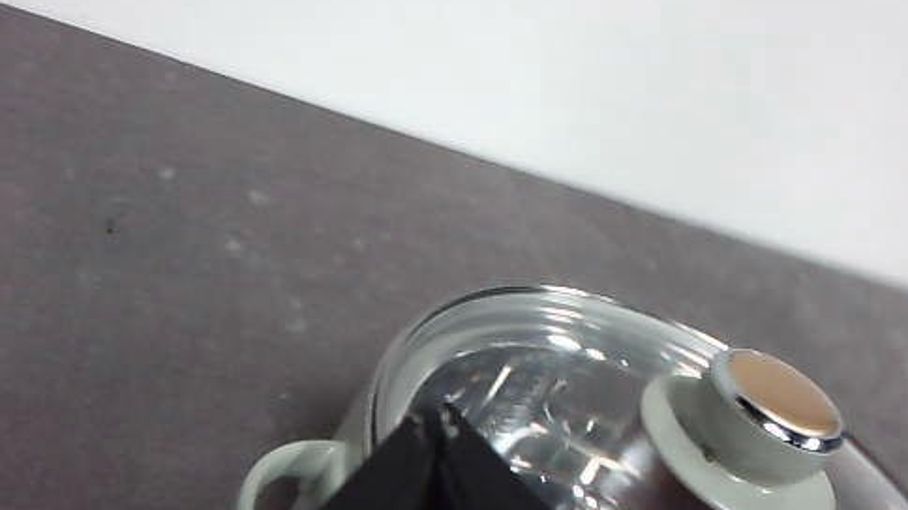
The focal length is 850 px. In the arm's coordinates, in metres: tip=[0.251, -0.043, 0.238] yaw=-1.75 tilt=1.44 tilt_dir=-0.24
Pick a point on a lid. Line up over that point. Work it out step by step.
Lid: at (693, 450)
Going straight down, the gripper lands: below the image
Gap right in the image: about 0.115 m
Gap up in the image: about 0.107 m
Image right, in the arm's axes = (cos(yaw), sin(yaw)) = (cos(-1.75), sin(-1.75)) = (-0.178, -0.984)
Image up, in the arm's axes = (-sin(yaw), cos(yaw)) = (0.984, -0.178)
Move = gap right * image right + gap up * image up = 0.115 * (-0.178, -0.984) + 0.107 * (0.984, -0.178) = (0.085, -0.132) m
Target = tip + move = (0.251, -0.043) + (0.085, -0.132) = (0.336, -0.175) m
Length of the move = sqrt(0.085^2 + (-0.132)^2) = 0.157 m
Lined up before moving (within 0.02 m)? 0.157 >= 0.02, so no
